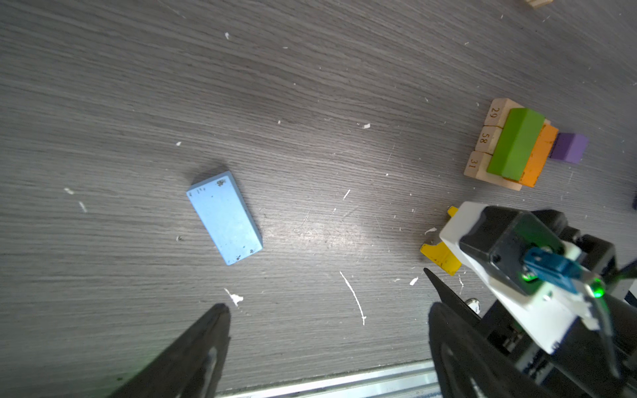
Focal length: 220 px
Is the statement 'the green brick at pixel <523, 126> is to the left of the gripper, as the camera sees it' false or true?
false

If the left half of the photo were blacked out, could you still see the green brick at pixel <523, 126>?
yes

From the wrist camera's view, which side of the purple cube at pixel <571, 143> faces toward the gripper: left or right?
left

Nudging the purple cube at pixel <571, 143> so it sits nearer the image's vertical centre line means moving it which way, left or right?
left

